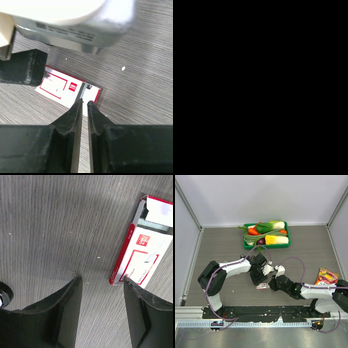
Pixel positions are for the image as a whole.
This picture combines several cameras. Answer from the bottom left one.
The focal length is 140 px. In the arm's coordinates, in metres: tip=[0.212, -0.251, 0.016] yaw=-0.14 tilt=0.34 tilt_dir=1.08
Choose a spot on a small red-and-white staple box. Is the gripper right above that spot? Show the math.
Small red-and-white staple box: at (145, 254)
Going straight down, the gripper lands at: (101, 276)
Gap right in the picture ≈ 0.039 m
Gap up in the picture ≈ 0.032 m
Picture right, in the arm's axes = (cos(yaw), sin(yaw)) = (cos(-0.14), sin(-0.14)) = (0.990, -0.140)
Picture up, in the arm's axes = (-sin(yaw), cos(yaw)) = (0.140, 0.990)
Move = gap right · picture right + gap up · picture up = 0.039 · (0.990, -0.140) + 0.032 · (0.140, 0.990) = (0.043, 0.026) m
Goal = tip + move = (0.212, -0.251) + (0.043, 0.026) = (0.255, -0.225) m
Length of the move = √(0.043² + 0.026²) = 0.050 m
Lined up (within 0.02 m)? 0.050 ≥ 0.02, so no
